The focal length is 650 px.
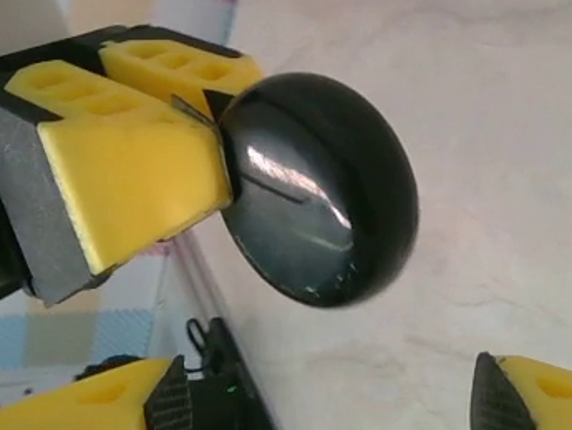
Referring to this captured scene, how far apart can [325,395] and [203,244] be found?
1.007 feet

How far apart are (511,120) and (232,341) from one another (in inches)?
16.00

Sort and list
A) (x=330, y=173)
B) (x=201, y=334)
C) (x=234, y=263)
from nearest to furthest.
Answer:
(x=330, y=173) < (x=234, y=263) < (x=201, y=334)

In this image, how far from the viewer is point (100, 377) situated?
0.280 feet

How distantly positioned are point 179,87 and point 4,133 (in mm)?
41

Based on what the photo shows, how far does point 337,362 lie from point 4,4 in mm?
348

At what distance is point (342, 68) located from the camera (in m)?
0.472

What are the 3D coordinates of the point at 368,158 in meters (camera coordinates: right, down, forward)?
(0.015, -0.010, 0.118)

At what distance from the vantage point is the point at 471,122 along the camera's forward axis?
345mm

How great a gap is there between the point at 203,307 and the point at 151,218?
2.012 ft

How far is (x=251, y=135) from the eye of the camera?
0.127m

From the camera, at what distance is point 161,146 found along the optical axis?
0.131 metres

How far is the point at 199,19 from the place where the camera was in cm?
74.0

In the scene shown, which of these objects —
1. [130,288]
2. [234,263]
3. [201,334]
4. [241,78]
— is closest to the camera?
[241,78]

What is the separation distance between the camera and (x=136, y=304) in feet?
2.978

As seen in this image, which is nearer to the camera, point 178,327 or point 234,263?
point 234,263

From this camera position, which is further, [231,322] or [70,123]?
[231,322]

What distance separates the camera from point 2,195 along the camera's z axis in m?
0.160

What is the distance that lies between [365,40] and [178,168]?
0.339 meters

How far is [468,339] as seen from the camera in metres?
0.345

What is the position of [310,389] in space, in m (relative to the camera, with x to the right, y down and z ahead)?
(0.019, 0.129, 0.505)

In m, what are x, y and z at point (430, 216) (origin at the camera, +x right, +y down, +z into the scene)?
(0.084, 0.001, 0.376)

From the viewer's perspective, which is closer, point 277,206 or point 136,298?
point 277,206
